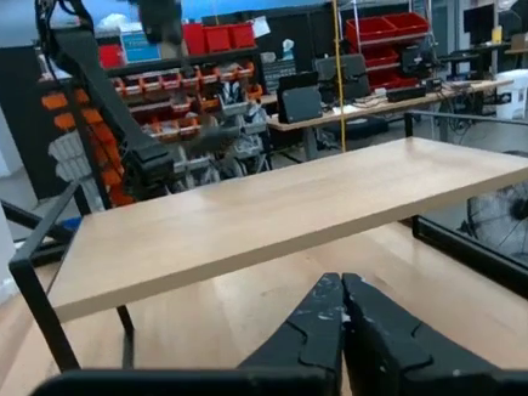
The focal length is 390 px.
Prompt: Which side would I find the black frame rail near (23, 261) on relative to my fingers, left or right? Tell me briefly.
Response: Should be left.

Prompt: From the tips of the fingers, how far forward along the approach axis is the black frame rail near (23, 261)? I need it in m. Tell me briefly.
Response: Something like 0.100 m.

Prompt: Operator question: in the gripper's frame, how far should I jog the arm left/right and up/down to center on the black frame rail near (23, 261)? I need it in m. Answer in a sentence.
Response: Shift 0.166 m left and 0.042 m down.

